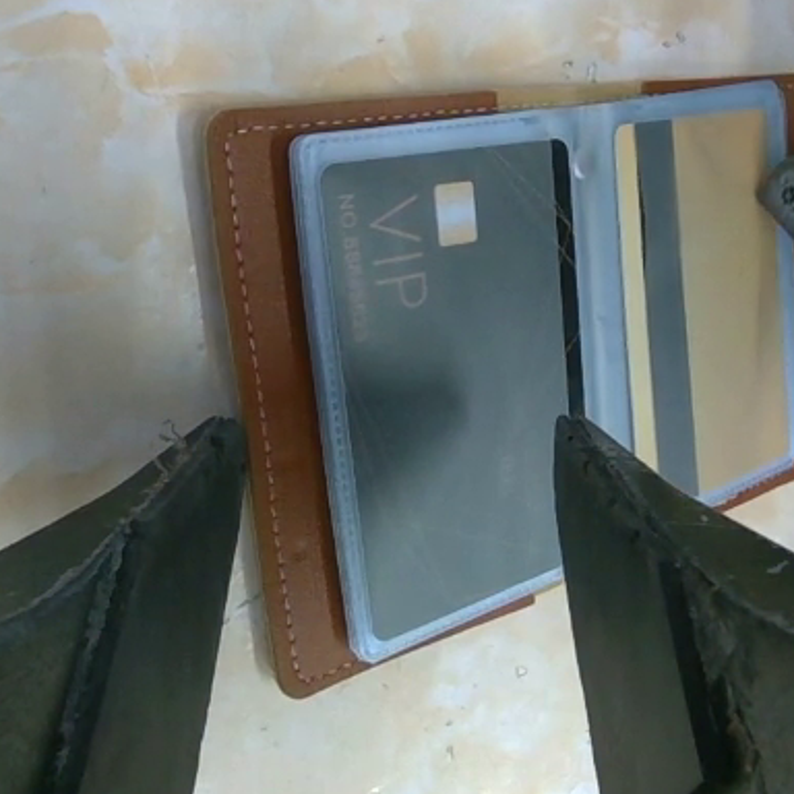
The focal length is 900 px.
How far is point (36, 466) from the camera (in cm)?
13.8
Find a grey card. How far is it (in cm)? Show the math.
Position in the image: (447, 230)
Edge pixels: (438, 153), (466, 620)
Apparent size = sqrt((466 - 438)^2 + (620 - 153)^2) = 468 px
True size ≈ 8.8 cm
Distance = focal length * true size / apparent size = 900 * 8.8 / 468 = 16.9 cm
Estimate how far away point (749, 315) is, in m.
0.212
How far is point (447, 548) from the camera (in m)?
0.167
